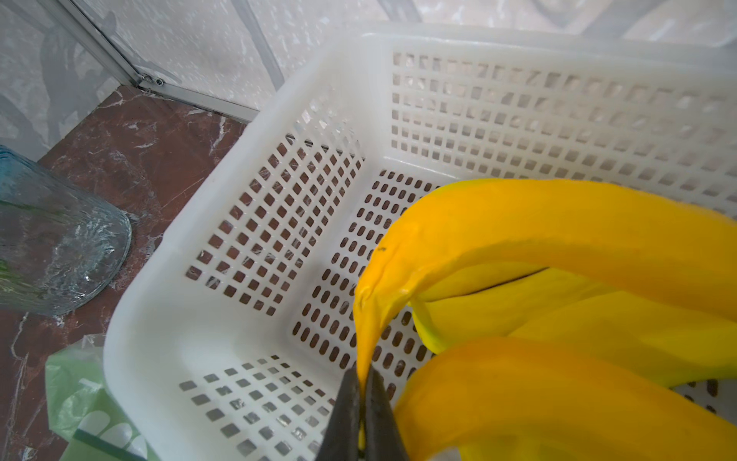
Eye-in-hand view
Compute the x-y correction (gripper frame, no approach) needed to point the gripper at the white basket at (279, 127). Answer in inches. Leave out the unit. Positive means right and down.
[-2.2, -2.7]
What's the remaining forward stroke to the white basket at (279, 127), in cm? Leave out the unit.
12.3
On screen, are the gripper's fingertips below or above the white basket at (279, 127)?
below
